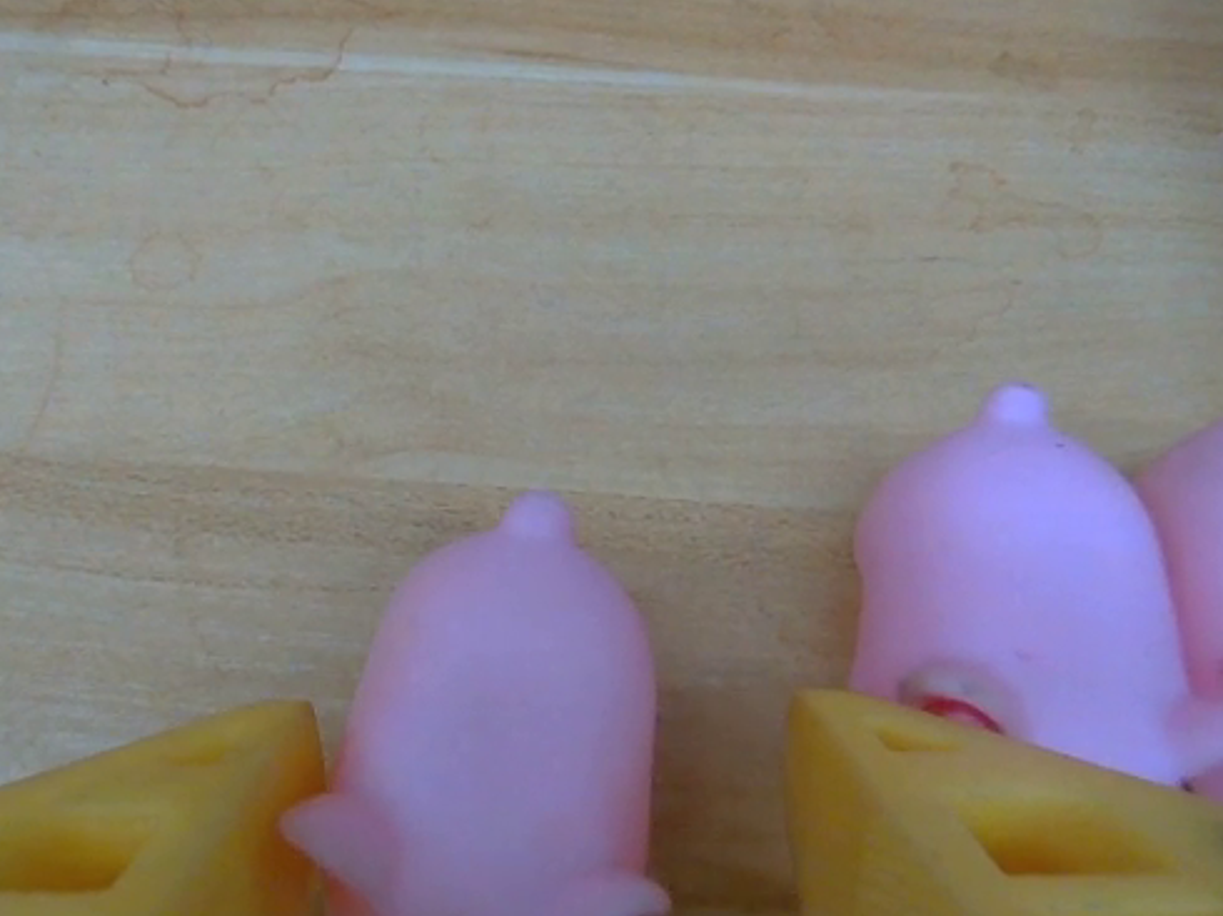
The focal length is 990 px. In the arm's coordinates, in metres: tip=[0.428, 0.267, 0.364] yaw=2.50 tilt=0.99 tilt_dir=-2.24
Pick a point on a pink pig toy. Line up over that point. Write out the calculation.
Pink pig toy: at (482, 819)
Spot straight below the gripper: (550, 746)
Gap right in the image ≈ -0.006 m
Gap up in the image ≈ -0.007 m
Image right, in the arm's axes = (cos(yaw), sin(yaw)) = (cos(2.50), sin(2.50)) = (-0.801, 0.598)
Image up, in the arm's axes = (-sin(yaw), cos(yaw)) = (-0.598, -0.801)
Move = gap right × image right + gap up × image up = -0.006 × (-0.801, 0.598) + (-0.007) × (-0.598, -0.801) = (0.009, 0.002) m
Goal = tip + move = (0.428, 0.267) + (0.009, 0.002) = (0.437, 0.269) m
Length of the move = √(0.009² + 0.002²) = 0.009 m
Lined up to begin with (within 0.02 m)? 0.009 < 0.02, so yes
